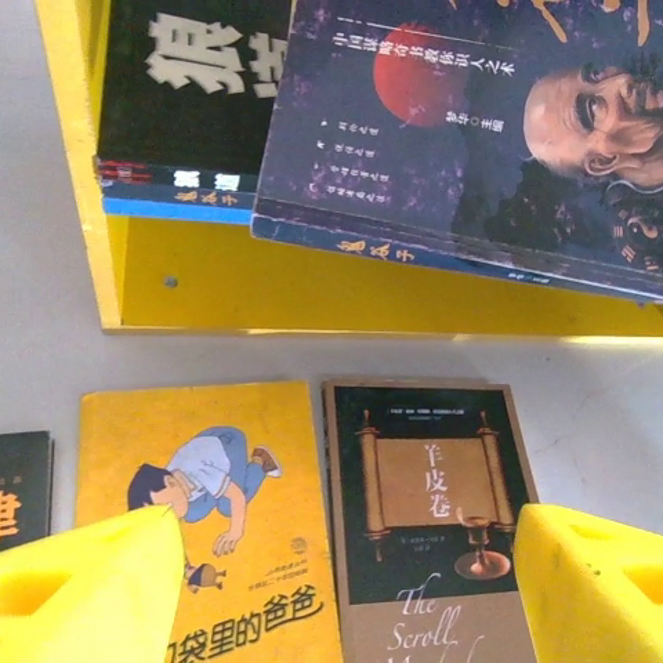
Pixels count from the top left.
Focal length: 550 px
Does `assert z(the portrait book at (565, 144)) >= z(the yellow book at (227, 455))` pass, with z the distance along the camera's optical axis?

no

To decrease the gap between the yellow book at (227, 455) and the portrait book at (565, 144) by moving only the yellow book at (227, 455), do I sweep it left or right in the image?

right

In normalised coordinates running from -1 at the right edge to +1 at the left edge, is the portrait book at (565, 144)'s horizontal coordinate negative or positive?

negative

If fog creeps into the image from the bottom edge, which of the yellow book at (227, 455) or the portrait book at (565, 144) is swallowed first?

the yellow book

Calling sorted(objects, key=lambda o: o.y) on pixel coordinates with y pointing down, which is last, the yellow book at (227, 455) or the portrait book at (565, 144)?

the yellow book

